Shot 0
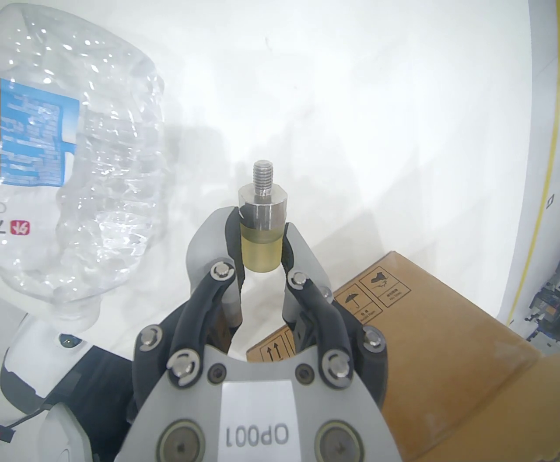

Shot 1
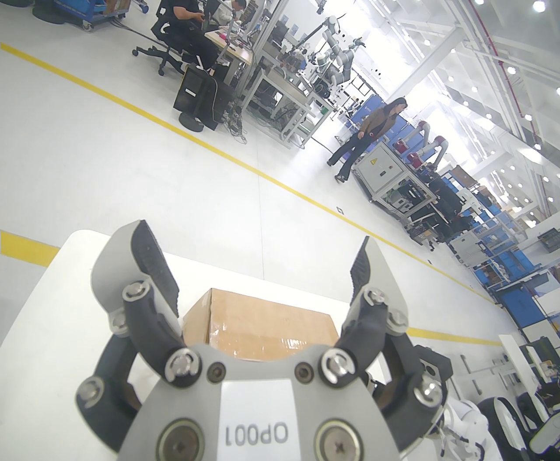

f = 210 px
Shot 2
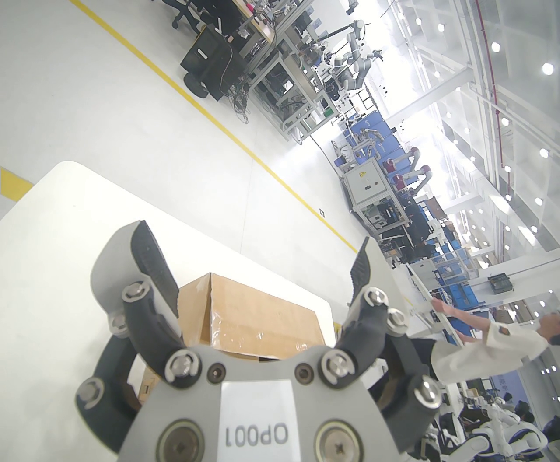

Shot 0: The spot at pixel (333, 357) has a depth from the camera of 65 mm.
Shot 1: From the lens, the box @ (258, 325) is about 377 mm away.
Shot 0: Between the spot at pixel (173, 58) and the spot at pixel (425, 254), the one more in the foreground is the spot at pixel (173, 58).
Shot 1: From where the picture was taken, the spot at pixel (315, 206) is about 2720 mm away.
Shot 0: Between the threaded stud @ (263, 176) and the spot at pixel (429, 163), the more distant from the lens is the spot at pixel (429, 163).
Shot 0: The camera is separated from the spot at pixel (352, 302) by 243 mm.
